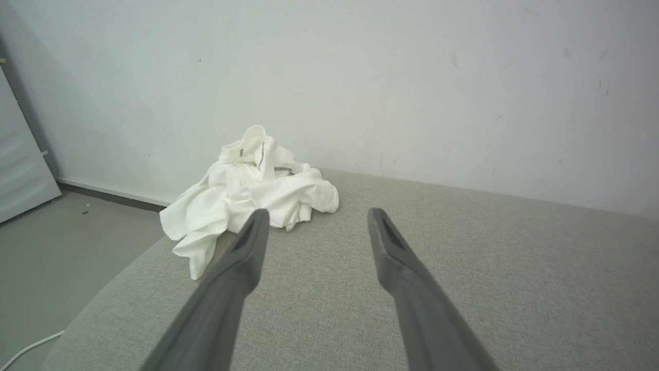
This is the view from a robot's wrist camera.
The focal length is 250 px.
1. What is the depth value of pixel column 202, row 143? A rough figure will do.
Around 81 cm.
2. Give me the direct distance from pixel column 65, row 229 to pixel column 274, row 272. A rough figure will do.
Around 119 cm.
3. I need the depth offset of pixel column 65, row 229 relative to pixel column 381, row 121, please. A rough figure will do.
Around 34 cm.
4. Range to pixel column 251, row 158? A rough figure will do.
Around 43 cm.
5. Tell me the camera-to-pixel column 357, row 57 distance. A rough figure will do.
Around 56 cm.
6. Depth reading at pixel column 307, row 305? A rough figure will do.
Around 26 cm.
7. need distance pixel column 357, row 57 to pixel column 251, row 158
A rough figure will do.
Around 34 cm.
